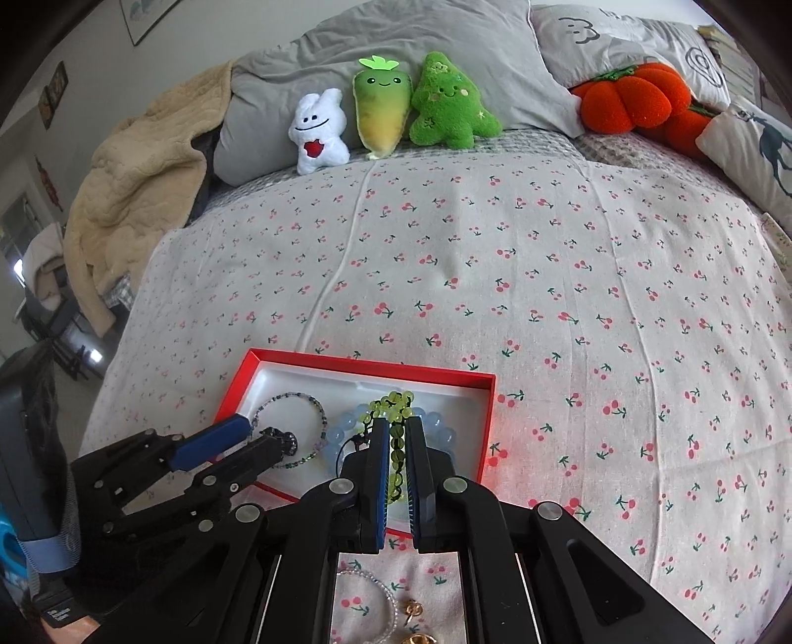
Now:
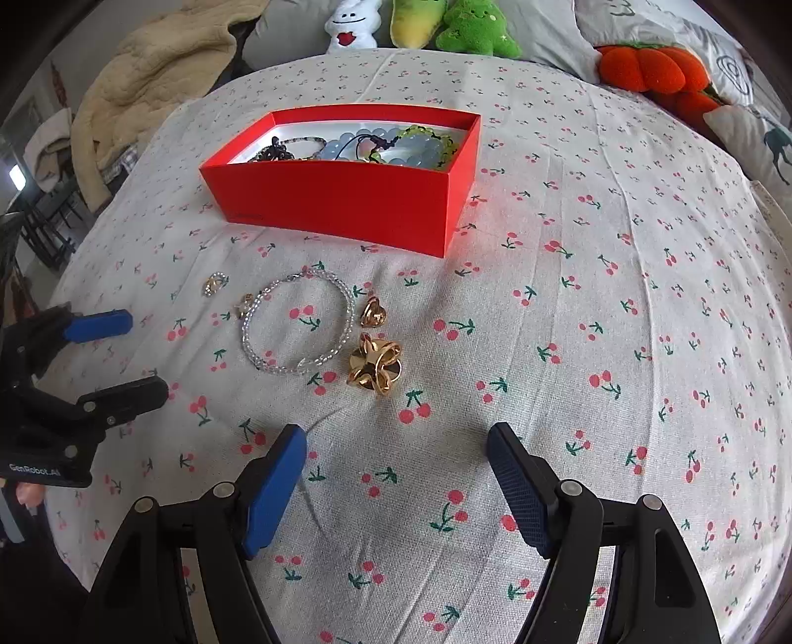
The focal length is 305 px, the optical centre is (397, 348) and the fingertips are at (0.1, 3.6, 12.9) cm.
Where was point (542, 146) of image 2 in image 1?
[560, 324]
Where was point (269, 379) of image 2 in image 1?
out of view
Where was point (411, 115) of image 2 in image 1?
[413, 373]
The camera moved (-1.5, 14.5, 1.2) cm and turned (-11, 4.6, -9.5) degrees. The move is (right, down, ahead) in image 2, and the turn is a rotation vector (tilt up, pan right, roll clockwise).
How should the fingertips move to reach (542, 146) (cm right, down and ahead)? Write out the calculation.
In image 1: (560, 324)
Lens distortion: too large to triangulate
Estimated depth: about 20.9 cm
Right of the camera: about 13.2 cm
Down from the camera: about -18.4 cm
From the fingertips = (right, down, depth) - fingertips = (13.2, -18.4, 20.9) - (0.1, 3.6, 12.9) = (13.1, -22.0, 8.0) cm
If I closed now, would that point be between the fingertips? no
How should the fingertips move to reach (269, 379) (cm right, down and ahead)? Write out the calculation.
In image 1: out of view, so can't triangulate
Estimated depth: about 13.8 cm
Right of the camera: about -6.2 cm
Down from the camera: about 1.5 cm
From the fingertips = (right, down, depth) - fingertips = (-6.2, 1.5, 13.8) - (0.1, 3.6, 12.9) = (-6.3, -2.1, 0.9) cm
If I closed now, would that point be between the fingertips? no
